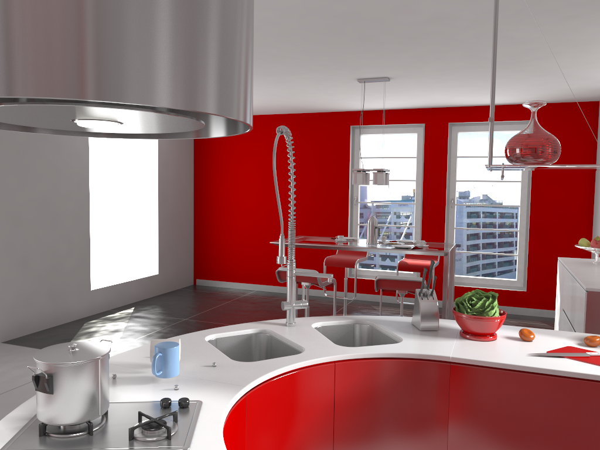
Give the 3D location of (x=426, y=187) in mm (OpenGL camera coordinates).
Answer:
(1663, 488, -6810)

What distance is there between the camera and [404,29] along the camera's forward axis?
3467 mm

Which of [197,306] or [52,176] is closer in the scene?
[52,176]

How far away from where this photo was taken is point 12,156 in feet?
16.6

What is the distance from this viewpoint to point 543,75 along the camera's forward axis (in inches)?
189

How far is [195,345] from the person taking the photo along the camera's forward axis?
83.6 inches

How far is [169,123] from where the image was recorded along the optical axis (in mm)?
1084

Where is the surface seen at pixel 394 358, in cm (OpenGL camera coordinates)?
(38, -54, -208)

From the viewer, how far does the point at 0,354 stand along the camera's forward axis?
4.68m

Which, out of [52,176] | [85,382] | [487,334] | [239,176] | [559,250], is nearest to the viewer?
[85,382]

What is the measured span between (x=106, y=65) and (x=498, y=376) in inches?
69.9

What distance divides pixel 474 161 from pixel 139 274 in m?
4.78

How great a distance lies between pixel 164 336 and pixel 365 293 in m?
2.96

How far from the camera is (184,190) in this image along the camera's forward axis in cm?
785

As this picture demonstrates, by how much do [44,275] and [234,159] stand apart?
10.7ft

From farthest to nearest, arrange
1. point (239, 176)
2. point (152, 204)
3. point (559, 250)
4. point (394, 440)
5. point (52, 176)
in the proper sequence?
point (239, 176)
point (152, 204)
point (559, 250)
point (52, 176)
point (394, 440)

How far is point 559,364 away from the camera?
6.43 feet

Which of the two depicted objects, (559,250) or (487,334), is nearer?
(487,334)

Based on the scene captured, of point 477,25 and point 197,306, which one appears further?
point 197,306

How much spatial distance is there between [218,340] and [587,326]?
105 inches

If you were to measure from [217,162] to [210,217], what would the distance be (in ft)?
2.79

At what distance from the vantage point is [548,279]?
20.8ft

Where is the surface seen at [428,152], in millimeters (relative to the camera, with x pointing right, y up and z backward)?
(1677, 944, -6775)
